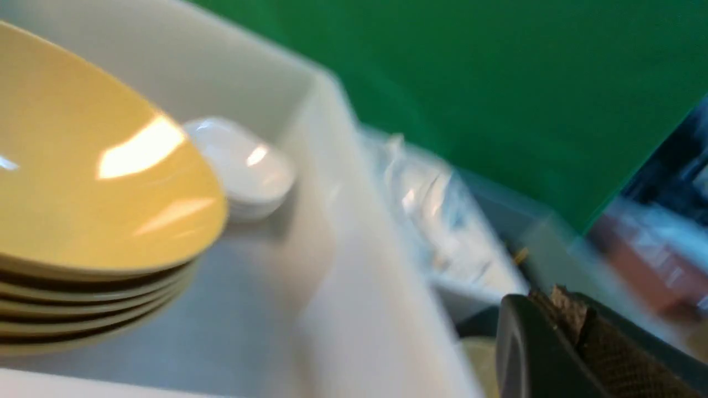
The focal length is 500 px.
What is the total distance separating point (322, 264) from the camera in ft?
1.42

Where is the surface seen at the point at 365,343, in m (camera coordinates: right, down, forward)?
(0.006, 0.096, 0.345)

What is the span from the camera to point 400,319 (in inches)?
12.94

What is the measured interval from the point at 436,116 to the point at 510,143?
5.47 inches

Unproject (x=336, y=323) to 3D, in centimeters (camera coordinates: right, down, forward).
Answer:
(-1.5, 9.0, 38.2)

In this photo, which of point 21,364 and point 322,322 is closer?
point 21,364

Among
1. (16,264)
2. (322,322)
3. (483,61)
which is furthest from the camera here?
(483,61)

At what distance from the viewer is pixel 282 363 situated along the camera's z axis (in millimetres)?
418

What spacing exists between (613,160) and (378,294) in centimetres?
65.9

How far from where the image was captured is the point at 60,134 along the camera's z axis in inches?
14.11

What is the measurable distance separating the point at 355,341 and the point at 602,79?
624mm

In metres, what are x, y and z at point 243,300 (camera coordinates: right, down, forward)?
(-0.102, 0.087, 0.453)

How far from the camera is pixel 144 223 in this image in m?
0.34

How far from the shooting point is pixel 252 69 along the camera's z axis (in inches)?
24.08

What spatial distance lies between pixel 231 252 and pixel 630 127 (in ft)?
2.20

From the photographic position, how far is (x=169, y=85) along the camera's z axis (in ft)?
1.98

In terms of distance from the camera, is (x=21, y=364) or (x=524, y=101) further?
(x=524, y=101)

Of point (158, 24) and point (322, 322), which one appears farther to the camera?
point (158, 24)

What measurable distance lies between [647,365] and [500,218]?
786 millimetres

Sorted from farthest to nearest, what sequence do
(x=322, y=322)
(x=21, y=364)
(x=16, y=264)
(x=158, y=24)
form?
(x=158, y=24) → (x=322, y=322) → (x=21, y=364) → (x=16, y=264)

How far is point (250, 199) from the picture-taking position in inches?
19.33

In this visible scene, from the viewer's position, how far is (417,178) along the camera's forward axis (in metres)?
0.60
